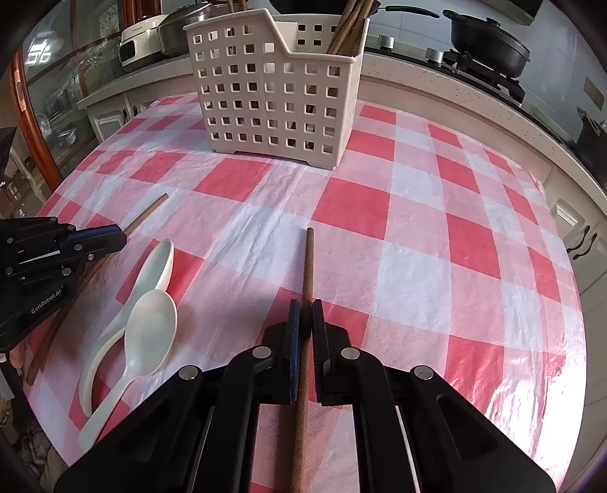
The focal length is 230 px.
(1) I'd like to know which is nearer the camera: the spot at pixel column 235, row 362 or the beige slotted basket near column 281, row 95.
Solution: Pretty sure it's the spot at pixel column 235, row 362.
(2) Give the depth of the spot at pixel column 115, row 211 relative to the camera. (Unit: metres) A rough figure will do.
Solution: Depth: 0.18 m.
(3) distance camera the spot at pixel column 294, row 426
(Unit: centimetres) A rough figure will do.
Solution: The depth is 10 cm.
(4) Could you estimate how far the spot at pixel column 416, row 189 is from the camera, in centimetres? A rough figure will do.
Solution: I'd estimate 20 cm.
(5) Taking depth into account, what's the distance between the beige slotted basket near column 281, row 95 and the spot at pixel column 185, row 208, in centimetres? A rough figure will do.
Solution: Straight line: 12 cm.
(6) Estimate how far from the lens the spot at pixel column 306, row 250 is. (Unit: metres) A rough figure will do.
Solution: Approximately 0.16 m.
